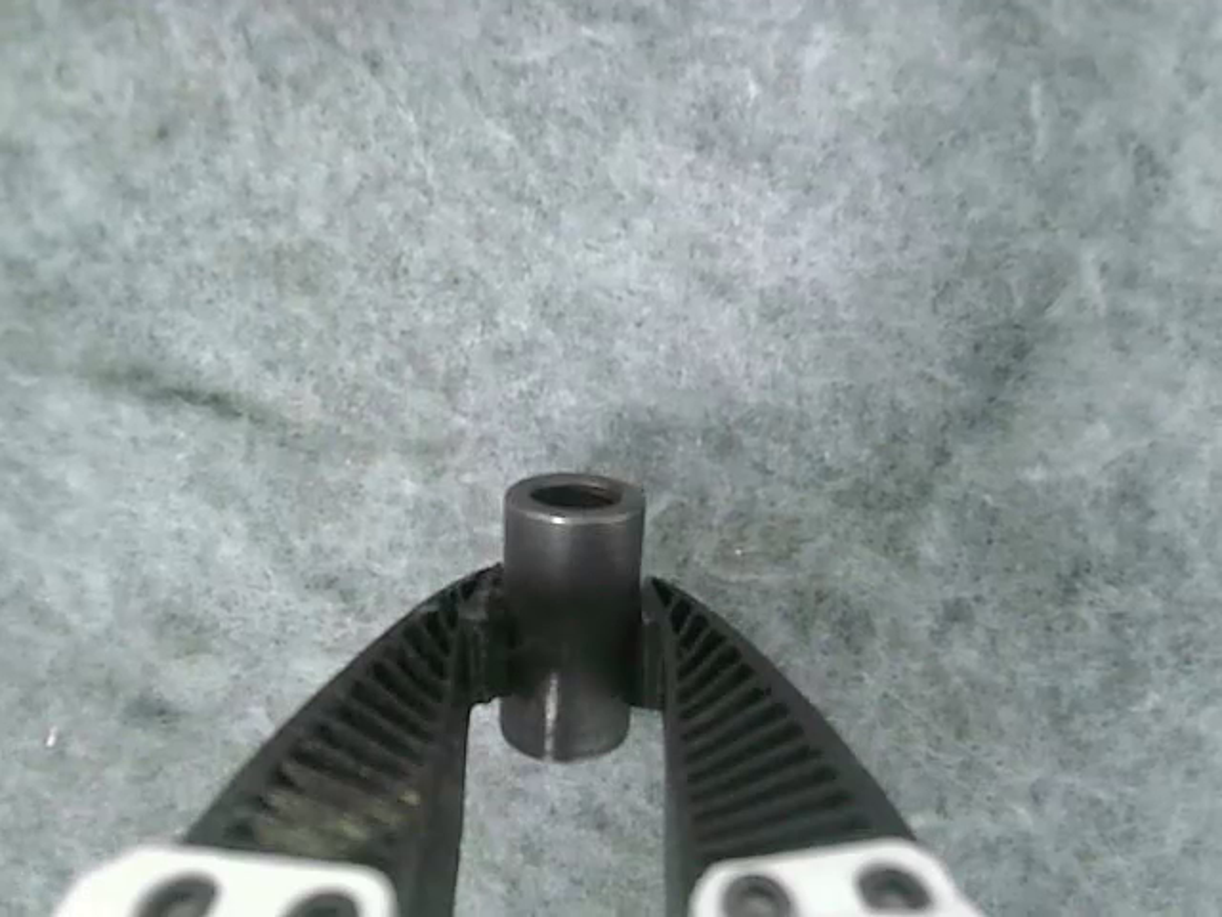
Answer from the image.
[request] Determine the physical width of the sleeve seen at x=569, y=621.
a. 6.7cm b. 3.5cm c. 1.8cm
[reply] c
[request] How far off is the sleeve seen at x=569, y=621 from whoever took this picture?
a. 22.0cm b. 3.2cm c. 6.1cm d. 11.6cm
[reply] d
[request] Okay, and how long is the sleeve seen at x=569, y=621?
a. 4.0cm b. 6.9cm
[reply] a
